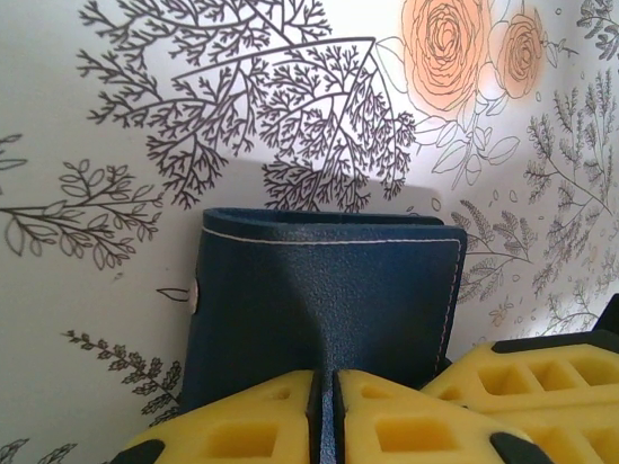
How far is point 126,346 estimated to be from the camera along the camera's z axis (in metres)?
0.081

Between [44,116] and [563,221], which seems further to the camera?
[563,221]

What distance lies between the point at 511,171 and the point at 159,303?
129mm

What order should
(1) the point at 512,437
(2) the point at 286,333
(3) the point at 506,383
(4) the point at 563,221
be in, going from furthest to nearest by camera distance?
(4) the point at 563,221 > (3) the point at 506,383 > (2) the point at 286,333 > (1) the point at 512,437

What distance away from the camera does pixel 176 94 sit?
7.6 centimetres

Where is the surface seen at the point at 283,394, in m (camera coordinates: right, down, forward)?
(-0.005, 0.029, 0.080)

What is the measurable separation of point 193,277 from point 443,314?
0.067 metres

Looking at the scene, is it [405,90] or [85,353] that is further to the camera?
[405,90]

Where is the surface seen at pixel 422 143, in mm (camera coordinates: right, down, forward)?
(31, -24, 121)

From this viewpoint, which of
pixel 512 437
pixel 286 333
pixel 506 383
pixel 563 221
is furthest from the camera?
pixel 563 221

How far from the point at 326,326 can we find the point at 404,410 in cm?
2.6

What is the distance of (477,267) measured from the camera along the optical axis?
6.11 inches

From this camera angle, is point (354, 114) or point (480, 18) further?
point (480, 18)

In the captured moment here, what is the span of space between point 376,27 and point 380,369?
8.2 cm

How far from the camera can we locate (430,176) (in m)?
0.126

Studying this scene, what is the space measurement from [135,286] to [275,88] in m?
0.047

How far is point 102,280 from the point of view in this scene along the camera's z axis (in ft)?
0.248

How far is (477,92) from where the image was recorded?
5.20 inches

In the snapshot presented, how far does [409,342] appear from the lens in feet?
0.363

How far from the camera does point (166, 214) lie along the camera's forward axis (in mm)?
80

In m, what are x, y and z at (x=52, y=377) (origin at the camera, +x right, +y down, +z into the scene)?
(-0.043, 0.024, 0.074)

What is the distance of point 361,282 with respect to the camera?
0.094m

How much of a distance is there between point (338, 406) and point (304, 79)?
2.54 inches
